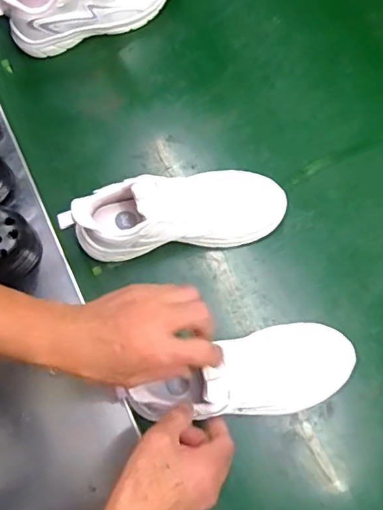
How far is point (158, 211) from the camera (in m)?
0.569
